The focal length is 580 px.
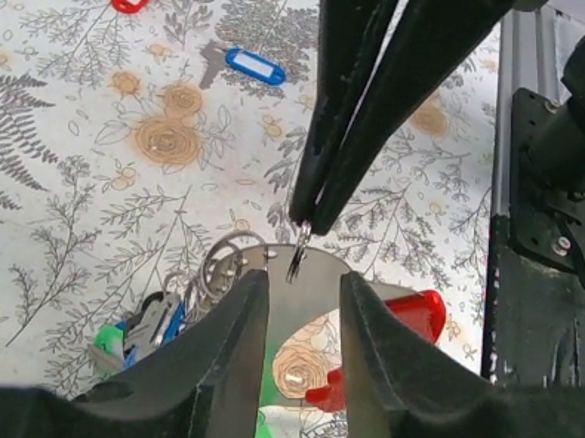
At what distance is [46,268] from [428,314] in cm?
20.6

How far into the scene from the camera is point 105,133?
0.364m

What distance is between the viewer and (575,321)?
38.8 cm

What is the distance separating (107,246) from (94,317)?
4.3 centimetres

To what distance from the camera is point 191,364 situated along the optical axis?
8.6cm

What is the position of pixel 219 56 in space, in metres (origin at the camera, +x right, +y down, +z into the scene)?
(-0.055, -0.124, 0.439)

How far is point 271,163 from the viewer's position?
15.49 inches

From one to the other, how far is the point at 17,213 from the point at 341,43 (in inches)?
10.11

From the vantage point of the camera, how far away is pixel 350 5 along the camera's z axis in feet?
0.359

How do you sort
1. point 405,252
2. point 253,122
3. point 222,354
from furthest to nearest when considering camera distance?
point 253,122
point 405,252
point 222,354

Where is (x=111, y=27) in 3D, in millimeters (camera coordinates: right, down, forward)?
(-132, -140, 422)

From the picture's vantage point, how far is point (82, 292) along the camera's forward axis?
0.985 feet

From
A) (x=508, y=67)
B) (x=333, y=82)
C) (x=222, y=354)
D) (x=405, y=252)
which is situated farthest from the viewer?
(x=508, y=67)

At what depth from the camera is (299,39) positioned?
1.593 ft

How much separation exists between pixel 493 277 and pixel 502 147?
0.141 meters

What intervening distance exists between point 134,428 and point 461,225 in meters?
0.394

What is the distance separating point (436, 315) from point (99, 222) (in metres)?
0.209

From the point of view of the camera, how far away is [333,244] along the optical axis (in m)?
0.369

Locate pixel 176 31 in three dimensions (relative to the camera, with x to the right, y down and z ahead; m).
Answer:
(-0.088, -0.144, 0.441)

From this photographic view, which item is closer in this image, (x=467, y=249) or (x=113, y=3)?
(x=467, y=249)

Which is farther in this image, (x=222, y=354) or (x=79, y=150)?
(x=79, y=150)

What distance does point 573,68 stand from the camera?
0.397m

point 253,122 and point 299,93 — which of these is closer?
point 253,122
